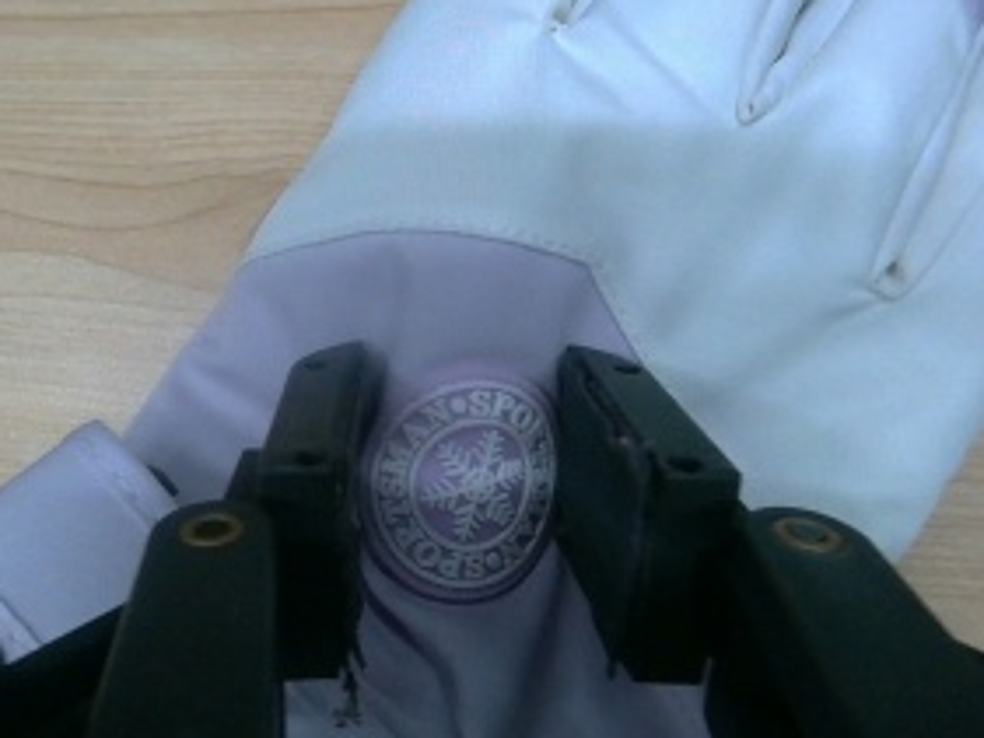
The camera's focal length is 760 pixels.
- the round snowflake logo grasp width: 2 centimeters
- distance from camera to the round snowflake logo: 10 centimeters
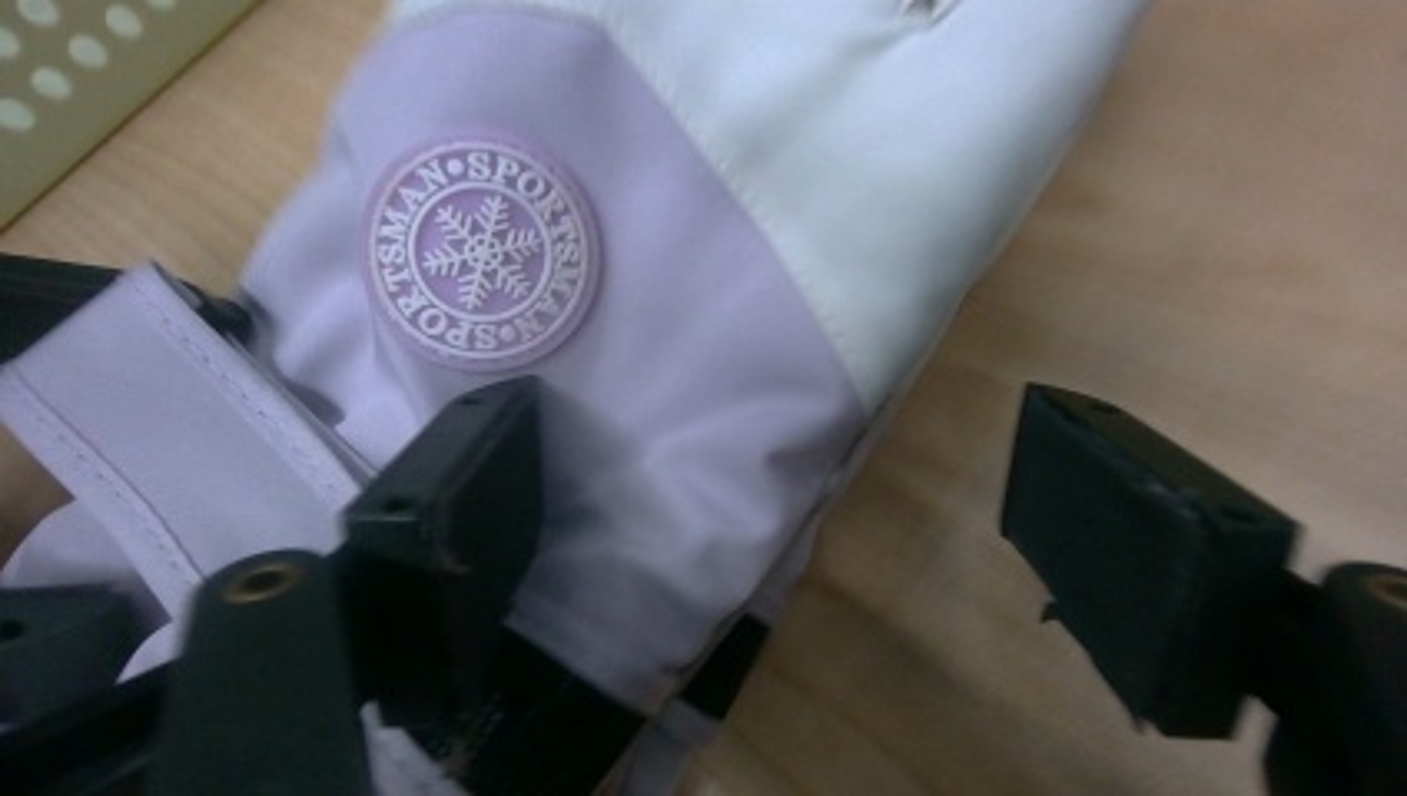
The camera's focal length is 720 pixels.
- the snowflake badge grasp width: 3 centimeters
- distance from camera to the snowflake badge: 10 centimeters
